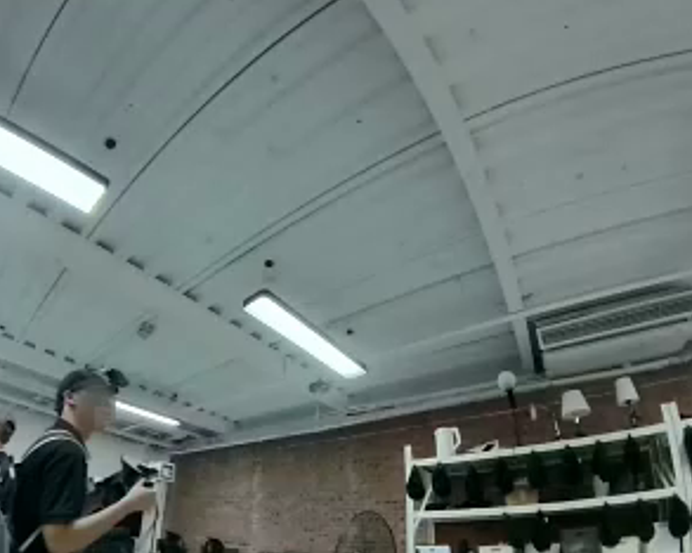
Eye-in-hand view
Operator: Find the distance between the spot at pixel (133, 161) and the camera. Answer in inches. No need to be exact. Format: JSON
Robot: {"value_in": 70}
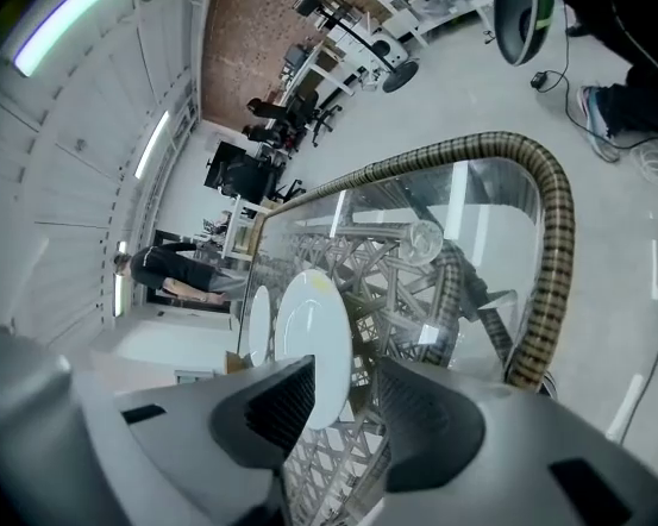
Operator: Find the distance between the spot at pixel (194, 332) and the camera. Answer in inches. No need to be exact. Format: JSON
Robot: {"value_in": 131}
